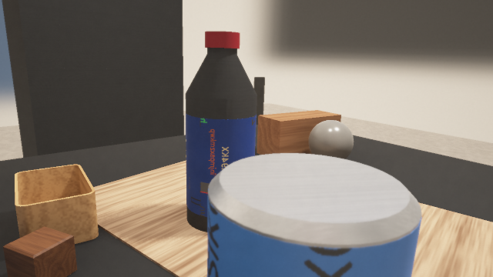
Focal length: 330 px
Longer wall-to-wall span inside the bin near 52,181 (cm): 8.2
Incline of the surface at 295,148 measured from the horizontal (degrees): 90
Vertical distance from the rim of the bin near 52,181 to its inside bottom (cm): 3.9
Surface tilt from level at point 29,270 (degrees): 90
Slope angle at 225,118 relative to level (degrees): 89
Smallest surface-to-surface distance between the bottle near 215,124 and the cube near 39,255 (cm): 9.7
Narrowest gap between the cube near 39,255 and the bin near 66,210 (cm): 1.1
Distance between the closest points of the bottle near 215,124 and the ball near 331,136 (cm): 17.9
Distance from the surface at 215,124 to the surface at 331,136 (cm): 24.9
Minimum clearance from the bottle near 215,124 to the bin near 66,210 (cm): 7.7
